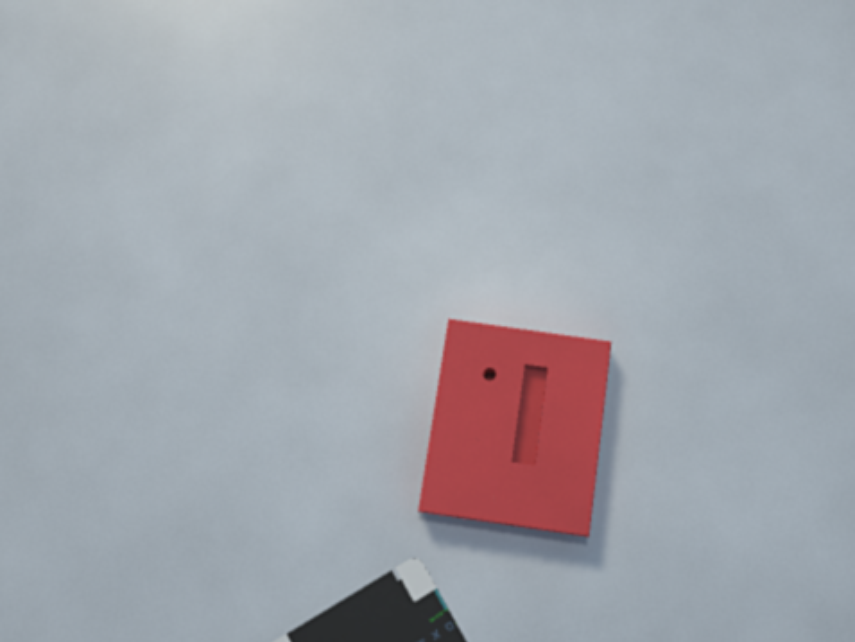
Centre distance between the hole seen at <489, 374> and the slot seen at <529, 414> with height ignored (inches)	0.7
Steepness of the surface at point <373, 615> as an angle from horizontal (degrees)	0
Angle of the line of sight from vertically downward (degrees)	14
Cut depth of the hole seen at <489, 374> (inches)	0.3
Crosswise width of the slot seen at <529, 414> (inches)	0.3
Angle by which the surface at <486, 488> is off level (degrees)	0
